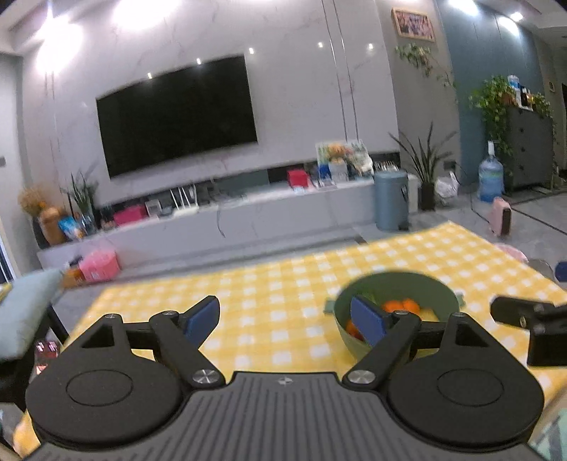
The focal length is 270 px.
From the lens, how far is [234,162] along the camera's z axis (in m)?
1.929

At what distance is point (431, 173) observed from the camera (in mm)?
1924

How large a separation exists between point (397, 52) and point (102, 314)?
260.6 centimetres

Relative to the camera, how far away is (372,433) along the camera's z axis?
41mm

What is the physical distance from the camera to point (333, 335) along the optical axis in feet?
1.396

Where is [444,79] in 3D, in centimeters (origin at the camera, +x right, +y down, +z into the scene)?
(151.5, -149.2, 182.0)

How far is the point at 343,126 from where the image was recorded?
75.56 inches

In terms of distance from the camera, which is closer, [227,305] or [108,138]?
[227,305]

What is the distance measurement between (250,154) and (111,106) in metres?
1.206

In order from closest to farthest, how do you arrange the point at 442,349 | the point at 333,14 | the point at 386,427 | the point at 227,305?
the point at 386,427, the point at 442,349, the point at 227,305, the point at 333,14

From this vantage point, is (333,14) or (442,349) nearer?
(442,349)

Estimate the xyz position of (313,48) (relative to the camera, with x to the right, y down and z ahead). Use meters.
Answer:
(0.227, -1.457, 1.657)

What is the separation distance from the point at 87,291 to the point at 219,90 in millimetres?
1778

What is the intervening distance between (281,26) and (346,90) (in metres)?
0.735

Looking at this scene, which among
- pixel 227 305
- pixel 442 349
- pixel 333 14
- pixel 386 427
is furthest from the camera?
pixel 333 14

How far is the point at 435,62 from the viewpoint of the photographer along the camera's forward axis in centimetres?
176.0

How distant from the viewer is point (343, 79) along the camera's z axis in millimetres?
1777

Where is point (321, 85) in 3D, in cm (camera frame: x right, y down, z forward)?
(28.8, -116.1, 177.8)

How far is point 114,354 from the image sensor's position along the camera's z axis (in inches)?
2.39

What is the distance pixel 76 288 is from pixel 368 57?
304.3cm

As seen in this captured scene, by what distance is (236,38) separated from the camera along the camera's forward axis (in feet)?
5.100

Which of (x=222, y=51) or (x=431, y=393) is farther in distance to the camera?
(x=222, y=51)

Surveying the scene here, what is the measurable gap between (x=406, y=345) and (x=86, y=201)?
2.457 metres
